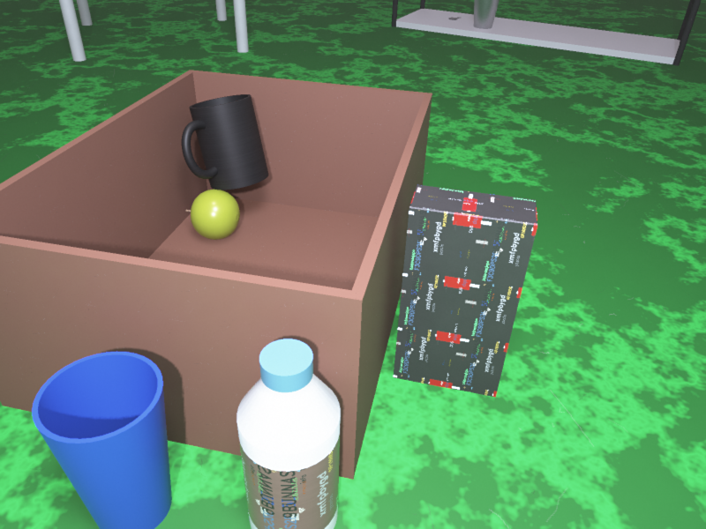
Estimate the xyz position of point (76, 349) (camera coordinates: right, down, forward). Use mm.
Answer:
(-201, 62, 416)

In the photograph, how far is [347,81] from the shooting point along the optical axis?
49.38 inches

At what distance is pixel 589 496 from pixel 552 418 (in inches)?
2.91

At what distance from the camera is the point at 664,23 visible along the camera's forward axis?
6.193 ft

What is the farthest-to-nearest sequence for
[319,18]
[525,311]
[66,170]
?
[319,18], [525,311], [66,170]

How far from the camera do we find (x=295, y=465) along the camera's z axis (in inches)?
12.93

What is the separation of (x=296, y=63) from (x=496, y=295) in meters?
1.079

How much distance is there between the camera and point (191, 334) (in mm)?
381

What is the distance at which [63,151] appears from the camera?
19.48 inches

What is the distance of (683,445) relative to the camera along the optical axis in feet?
1.523

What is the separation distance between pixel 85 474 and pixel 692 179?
0.915 m

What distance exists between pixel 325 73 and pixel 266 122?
640 mm

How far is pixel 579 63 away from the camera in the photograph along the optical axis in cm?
144.1

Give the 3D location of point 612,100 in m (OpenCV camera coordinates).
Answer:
(0.541, -0.342, 1.196)

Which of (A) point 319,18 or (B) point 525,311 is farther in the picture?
(A) point 319,18

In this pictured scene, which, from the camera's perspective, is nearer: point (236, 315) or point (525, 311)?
point (236, 315)

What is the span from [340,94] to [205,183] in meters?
0.231

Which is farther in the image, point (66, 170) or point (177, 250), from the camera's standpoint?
point (177, 250)

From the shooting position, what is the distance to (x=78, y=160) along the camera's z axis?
51.4 cm

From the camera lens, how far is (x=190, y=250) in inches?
26.55

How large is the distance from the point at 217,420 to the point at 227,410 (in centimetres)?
1.6

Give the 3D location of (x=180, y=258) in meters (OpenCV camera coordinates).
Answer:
(-0.199, -0.007, 0.660)

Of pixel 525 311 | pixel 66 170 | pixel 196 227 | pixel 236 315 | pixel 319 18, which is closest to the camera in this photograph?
pixel 236 315
